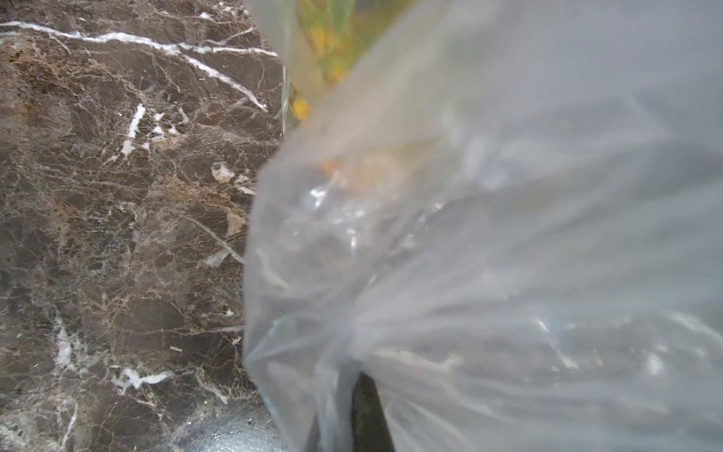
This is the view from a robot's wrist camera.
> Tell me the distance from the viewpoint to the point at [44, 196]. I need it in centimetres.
I'd estimate 19.2 centimetres.
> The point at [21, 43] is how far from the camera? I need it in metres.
The point at [21, 43] sits about 0.216 metres away.
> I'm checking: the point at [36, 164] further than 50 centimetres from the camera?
No
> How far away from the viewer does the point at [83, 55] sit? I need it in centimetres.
22.0 centimetres from the camera.
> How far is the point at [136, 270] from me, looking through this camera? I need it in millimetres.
188 millimetres or so.
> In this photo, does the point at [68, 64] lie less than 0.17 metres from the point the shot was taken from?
No
